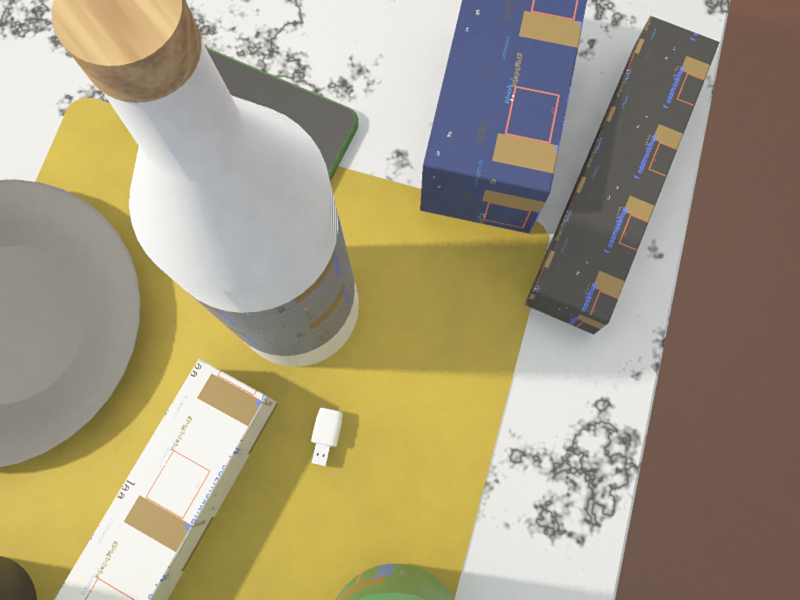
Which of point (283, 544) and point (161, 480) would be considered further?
point (283, 544)

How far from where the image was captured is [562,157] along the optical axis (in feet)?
1.603

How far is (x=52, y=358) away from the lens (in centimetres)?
45.4

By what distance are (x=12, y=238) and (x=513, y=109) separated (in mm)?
318

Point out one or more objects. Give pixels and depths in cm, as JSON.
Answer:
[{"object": "plug", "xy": [325, 434], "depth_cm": 43.3}, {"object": "bottle", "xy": [219, 182], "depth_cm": 23.4}]

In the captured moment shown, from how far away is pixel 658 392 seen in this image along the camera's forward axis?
1278 millimetres

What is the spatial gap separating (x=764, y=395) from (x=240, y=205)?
1246mm

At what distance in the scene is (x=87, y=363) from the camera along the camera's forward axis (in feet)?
1.469

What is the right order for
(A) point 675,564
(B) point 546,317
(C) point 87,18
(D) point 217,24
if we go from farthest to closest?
1. (A) point 675,564
2. (D) point 217,24
3. (B) point 546,317
4. (C) point 87,18

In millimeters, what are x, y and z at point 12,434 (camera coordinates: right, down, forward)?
(-224, 78, 434)

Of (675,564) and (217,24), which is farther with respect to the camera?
(675,564)

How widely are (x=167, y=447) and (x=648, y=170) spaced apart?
31.7 cm

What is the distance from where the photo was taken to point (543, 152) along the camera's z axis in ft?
1.350

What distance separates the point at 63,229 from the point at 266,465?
0.193m

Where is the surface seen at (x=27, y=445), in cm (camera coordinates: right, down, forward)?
(-21.3, 8.3, 42.9)

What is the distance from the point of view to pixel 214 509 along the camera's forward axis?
1.396 ft

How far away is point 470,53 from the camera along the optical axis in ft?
1.397

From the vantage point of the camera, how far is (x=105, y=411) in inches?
17.72
